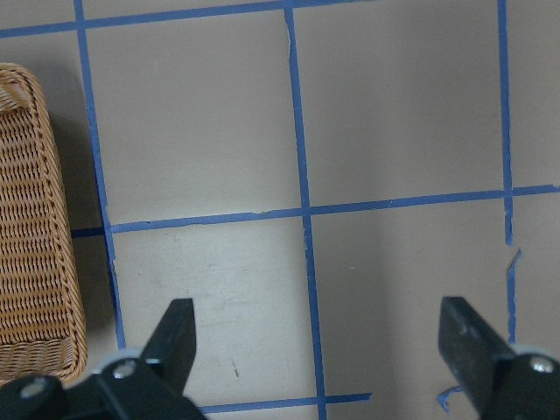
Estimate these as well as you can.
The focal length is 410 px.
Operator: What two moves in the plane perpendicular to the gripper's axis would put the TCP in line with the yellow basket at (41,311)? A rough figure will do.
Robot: 30 cm to the left, 14 cm down
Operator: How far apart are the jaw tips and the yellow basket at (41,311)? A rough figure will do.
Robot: approx. 44 cm
